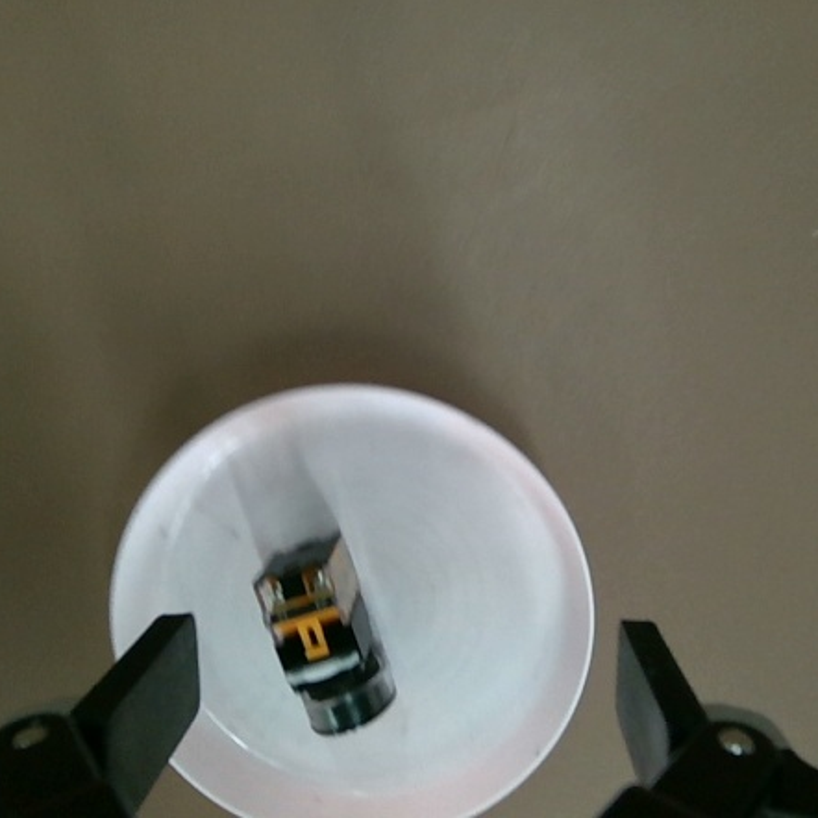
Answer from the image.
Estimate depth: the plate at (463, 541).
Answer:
The depth is 28.1 cm.
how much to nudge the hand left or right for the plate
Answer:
My estimate is 1.3 cm right.
